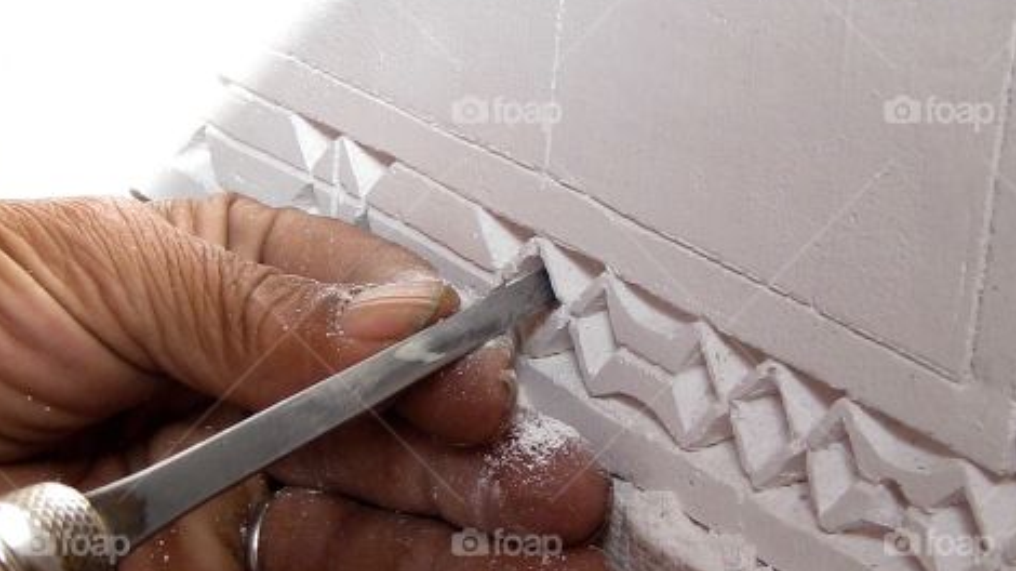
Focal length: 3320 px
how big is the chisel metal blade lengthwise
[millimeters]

85 millimetres

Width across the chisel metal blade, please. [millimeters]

8 millimetres

